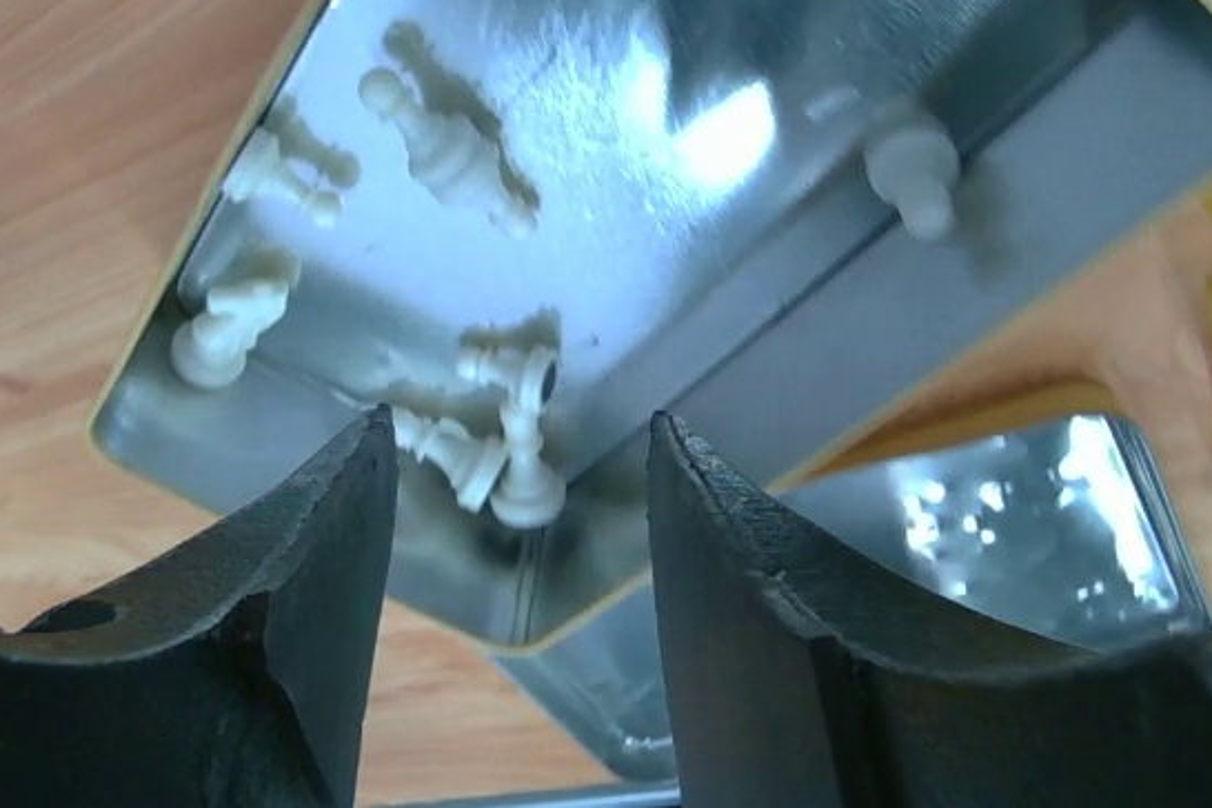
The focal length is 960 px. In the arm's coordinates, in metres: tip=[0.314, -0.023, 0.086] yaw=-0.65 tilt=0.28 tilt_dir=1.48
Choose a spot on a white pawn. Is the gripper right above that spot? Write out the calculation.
White pawn: pixel (451, 149)
Where the gripper would land: (573, 200)
Offset right in the picture ≈ -0.024 m
Offset up in the picture ≈ 0.014 m
Picture right, in the arm's axes = (cos(yaw), sin(yaw)) = (cos(-0.65), sin(-0.65)) = (0.796, -0.605)
Picture up, in the arm's axes = (-sin(yaw), cos(yaw)) = (0.605, 0.796)
Move = offset right · picture right + offset up · picture up = -0.024 · (0.796, -0.605) + 0.014 · (0.605, 0.796) = (-0.011, 0.026) m
Target = tip + move = (0.314, -0.023) + (-0.011, 0.026) = (0.303, 0.003) m
Length of the move = √((-0.011)² + 0.026²) = 0.028 m
Lined up (within 0.02 m)? 0.028 ≥ 0.02, so no
